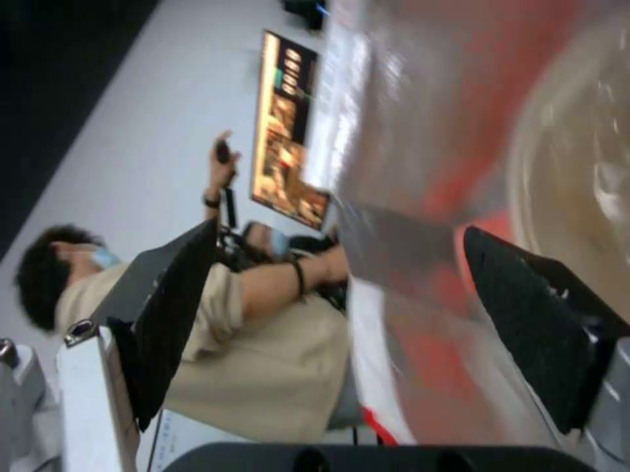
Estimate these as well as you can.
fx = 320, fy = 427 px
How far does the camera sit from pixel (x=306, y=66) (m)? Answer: Roughly 1.101 meters.
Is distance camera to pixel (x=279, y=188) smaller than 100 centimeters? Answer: no
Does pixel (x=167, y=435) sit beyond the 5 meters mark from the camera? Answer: no
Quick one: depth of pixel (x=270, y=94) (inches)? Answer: Pixel (x=270, y=94) sits about 47.4 inches away.
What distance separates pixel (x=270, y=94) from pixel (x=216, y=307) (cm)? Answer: Straight line: 72.5 centimeters.
